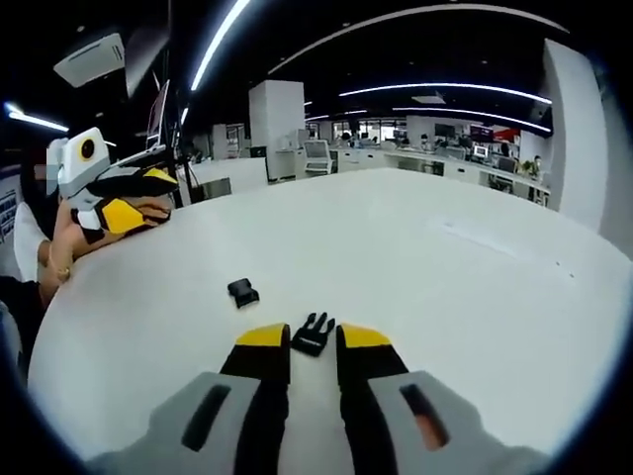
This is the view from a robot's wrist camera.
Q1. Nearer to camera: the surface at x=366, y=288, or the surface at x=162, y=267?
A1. the surface at x=366, y=288

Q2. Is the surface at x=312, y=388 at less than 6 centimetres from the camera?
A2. no

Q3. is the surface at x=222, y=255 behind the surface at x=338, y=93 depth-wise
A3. no

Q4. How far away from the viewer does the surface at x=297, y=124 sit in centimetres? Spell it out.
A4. four hundred forty-six centimetres

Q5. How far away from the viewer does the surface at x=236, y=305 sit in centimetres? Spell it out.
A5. fifteen centimetres

